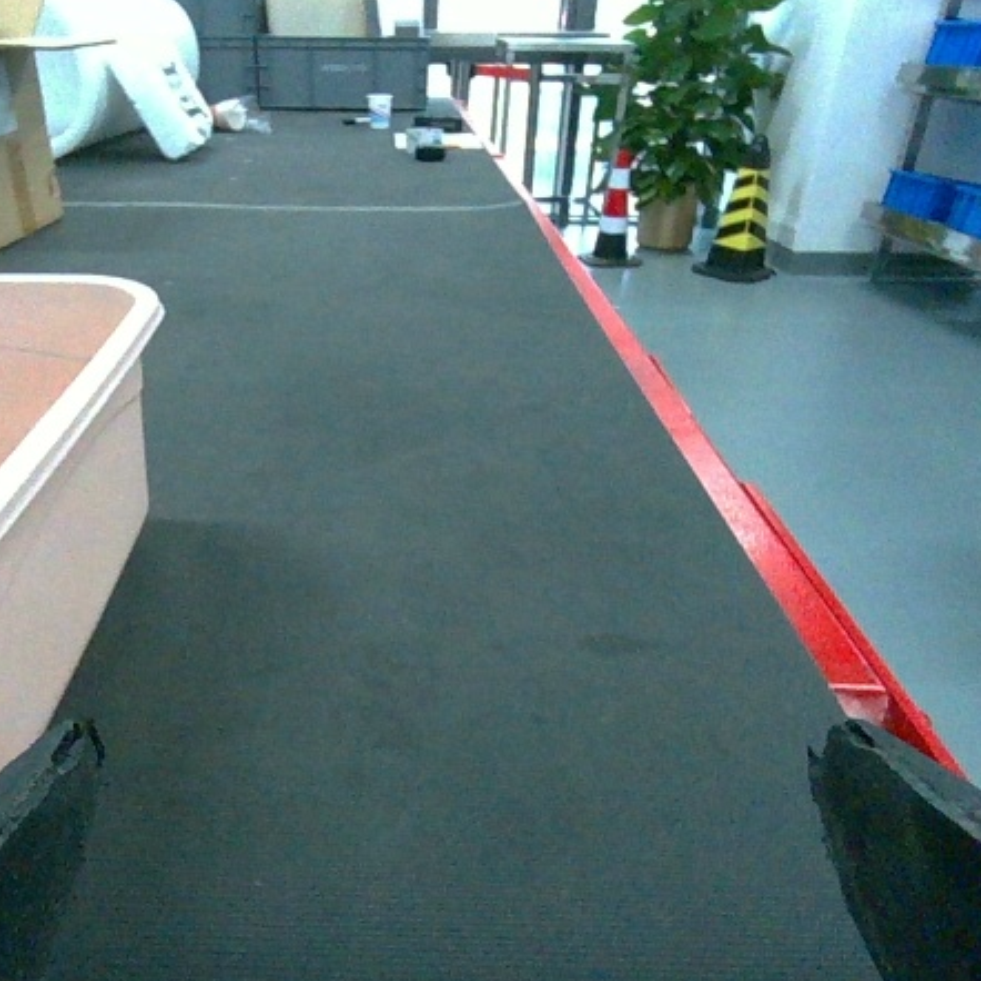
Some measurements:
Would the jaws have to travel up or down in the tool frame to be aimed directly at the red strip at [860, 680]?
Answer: down
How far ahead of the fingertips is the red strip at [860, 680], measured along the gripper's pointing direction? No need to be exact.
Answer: 28 cm
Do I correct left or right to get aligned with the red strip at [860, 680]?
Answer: right
